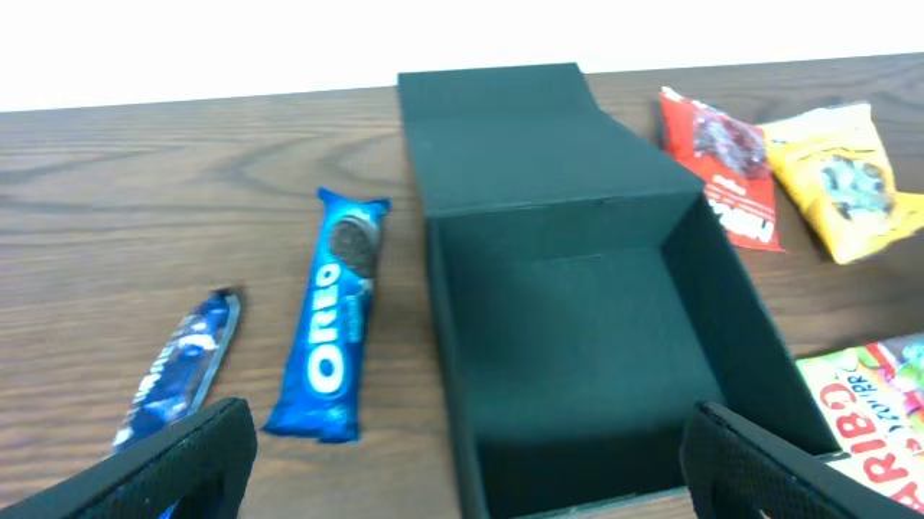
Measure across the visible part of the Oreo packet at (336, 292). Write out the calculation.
Actual size ≈ 16.5 cm
Endpoints: (310, 436), (353, 200)
Size in pixels = √((353 - 310)² + (436 - 200)²) = 240 px
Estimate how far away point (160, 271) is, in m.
0.35
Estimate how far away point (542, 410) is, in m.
0.32
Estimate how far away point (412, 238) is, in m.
0.39
